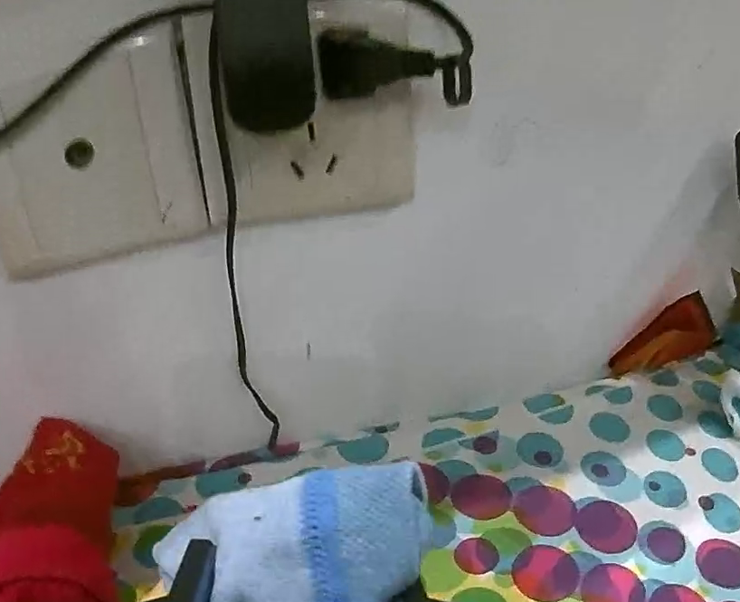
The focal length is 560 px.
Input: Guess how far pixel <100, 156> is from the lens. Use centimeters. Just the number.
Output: 18.6
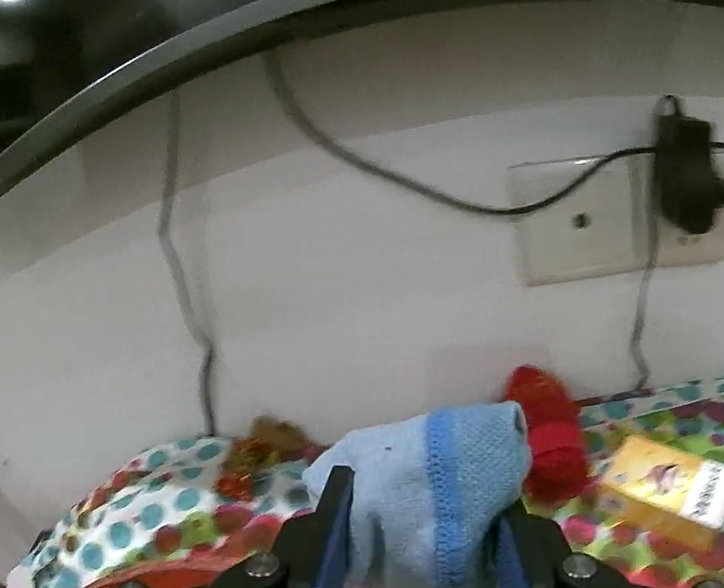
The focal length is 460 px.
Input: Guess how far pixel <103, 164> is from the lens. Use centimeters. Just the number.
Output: 31.2
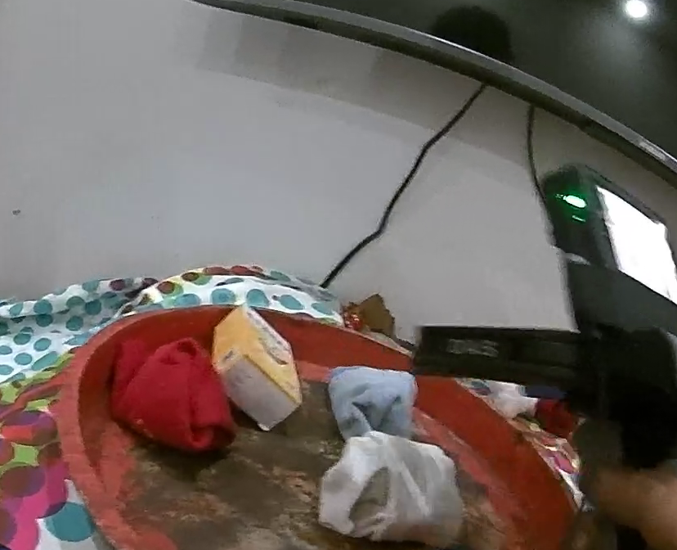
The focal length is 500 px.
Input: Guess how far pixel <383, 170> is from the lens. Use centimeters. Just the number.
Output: 56.2
